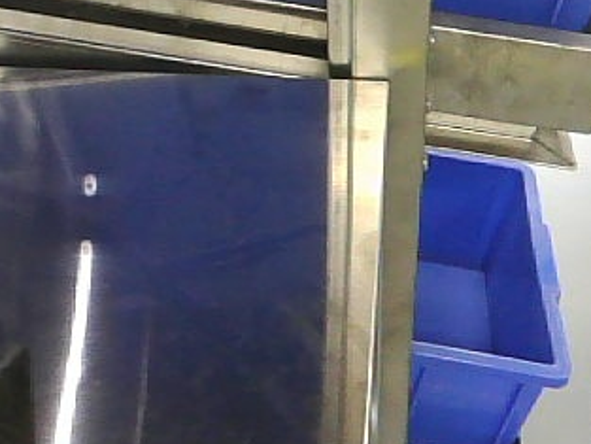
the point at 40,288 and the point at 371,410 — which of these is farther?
the point at 40,288

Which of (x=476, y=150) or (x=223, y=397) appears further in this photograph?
(x=476, y=150)

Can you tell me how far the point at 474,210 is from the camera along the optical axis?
123.5 cm

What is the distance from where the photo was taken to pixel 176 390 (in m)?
0.411

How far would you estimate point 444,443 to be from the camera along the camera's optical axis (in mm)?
1052

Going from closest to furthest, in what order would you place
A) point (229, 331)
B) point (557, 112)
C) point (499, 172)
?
point (229, 331), point (557, 112), point (499, 172)

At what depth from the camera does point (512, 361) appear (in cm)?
94.8

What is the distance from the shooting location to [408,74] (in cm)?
59.0

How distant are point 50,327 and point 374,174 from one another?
193 millimetres

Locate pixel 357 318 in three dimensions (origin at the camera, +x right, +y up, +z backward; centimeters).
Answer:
(2.9, -4.5, -43.8)

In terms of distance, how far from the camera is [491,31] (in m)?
0.631

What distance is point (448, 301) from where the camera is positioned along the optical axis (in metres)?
1.237

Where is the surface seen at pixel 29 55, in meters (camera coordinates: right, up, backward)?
(-0.178, 0.112, -0.626)

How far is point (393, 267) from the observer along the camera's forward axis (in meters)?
0.669

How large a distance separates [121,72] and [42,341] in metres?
0.237

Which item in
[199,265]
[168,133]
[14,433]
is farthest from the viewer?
[168,133]

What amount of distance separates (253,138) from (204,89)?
0.064 metres

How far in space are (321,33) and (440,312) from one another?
661mm

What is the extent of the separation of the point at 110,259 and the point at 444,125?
313 millimetres

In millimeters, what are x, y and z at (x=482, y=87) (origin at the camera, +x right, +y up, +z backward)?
(131, 94, -650)

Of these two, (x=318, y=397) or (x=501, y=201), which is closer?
(x=318, y=397)

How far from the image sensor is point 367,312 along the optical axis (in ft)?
1.447

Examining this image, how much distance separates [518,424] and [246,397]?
2.219 ft
